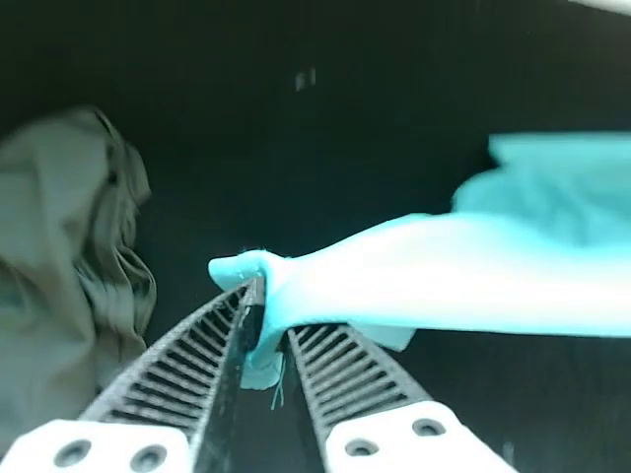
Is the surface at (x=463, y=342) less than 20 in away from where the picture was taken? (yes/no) Yes
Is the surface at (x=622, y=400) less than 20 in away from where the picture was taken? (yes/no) Yes
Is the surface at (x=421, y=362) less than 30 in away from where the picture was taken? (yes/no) Yes
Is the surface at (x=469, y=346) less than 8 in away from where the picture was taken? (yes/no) No
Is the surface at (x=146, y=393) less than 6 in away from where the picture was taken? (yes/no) Yes
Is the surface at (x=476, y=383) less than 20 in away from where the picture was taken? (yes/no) Yes
